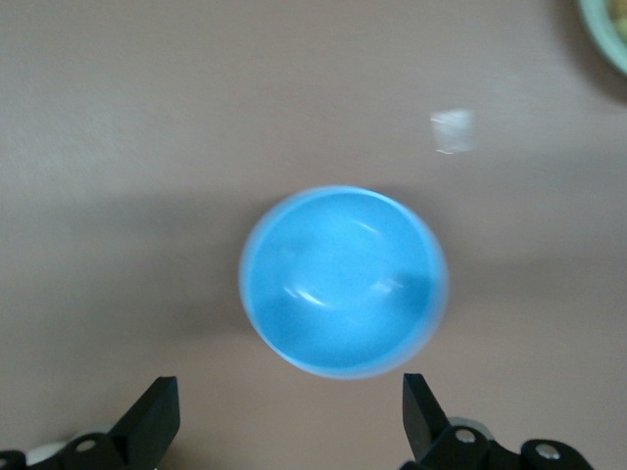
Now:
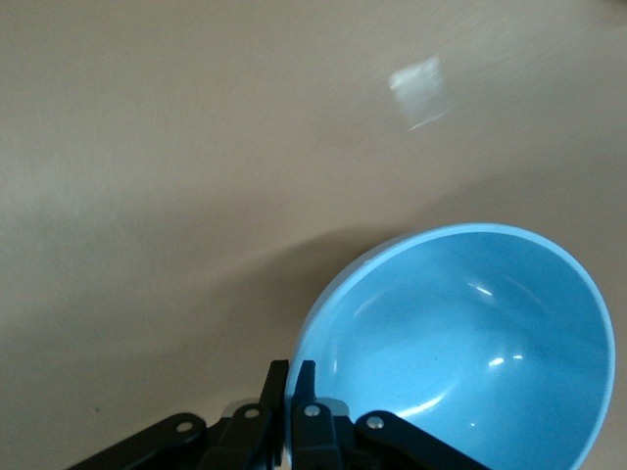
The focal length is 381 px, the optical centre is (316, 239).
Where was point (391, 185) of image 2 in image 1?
[416, 188]
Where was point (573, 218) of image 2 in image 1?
[546, 245]
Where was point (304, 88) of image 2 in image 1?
[372, 109]
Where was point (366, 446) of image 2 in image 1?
on the gripper
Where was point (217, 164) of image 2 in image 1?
[303, 146]
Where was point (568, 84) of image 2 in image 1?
[561, 146]
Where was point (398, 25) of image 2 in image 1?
[446, 80]
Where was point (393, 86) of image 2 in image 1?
[433, 120]
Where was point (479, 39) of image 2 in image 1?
[501, 101]
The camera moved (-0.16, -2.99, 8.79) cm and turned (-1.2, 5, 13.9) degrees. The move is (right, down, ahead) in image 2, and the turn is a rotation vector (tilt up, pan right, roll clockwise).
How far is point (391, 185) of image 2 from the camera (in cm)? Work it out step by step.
Match in image 1: (416, 188)
Lens distortion: small
With the camera's turn undone = (416, 188) rotated by (1.2, -5, -13.9) degrees = (366, 163)
Disparity in x = 366 - 391 = -25 px
Pixels from centre = 366 - 316 = 50 px
Depth = (focal length * move right - pixels from centre * move ahead) / disparity = (381 * (-0.16) - 50 * 8.79) / (-25) = (-60.96 - 439.5) / (-25) = -500.46 / (-25) = 20.0 cm
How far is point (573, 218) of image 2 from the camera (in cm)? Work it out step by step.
Match in image 1: (546, 245)
Lens distortion: small
With the camera's turn undone = (546, 245) rotated by (1.2, -5, -13.9) degrees = (497, 188)
Disparity in x = 497 - 573 = -76 px
Pixels from centre = 497 - 316 = 181 px
Depth = (focal length * move right - pixels from centre * move ahead) / disparity = (381 * (-0.16) - 181 * 8.79) / (-76) = (-60.96 - 1590.99) / (-76) = -1651.95 / (-76) = 21.7 cm
